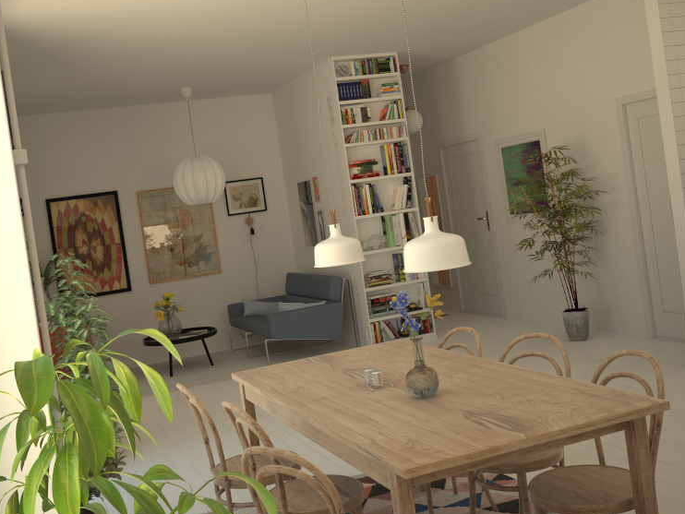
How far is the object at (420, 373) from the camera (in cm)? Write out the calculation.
Opposite edges: (404, 291), (425, 397)
True size ≈ 38.7 cm
Size in the image = √((425 - 404)² + (397 - 291)²) = 108 px
Focal length ≈ 820 px
Distance = focal length × true size / size in the image = 820 × 38.7 / 108 = 293.8 cm
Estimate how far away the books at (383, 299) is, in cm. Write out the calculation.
Opposite edges: (367, 300), (395, 297)
True size ≈ 27.7 cm
Size in the image = √((395 - 367)² + (300 - 297)²) = 28 px
Distance = focal length × true size / size in the image = 820 × 27.7 / 28 = 811.2 cm
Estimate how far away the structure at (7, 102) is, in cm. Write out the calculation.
Opposite edges: (2, 70), (12, 143)
True size ≈ 34.6 cm
Size in the image = √((12 - 2)² + (143 - 70)²) = 74 px
Distance = focal length × true size / size in the image = 820 × 34.6 / 74 = 383.4 cm
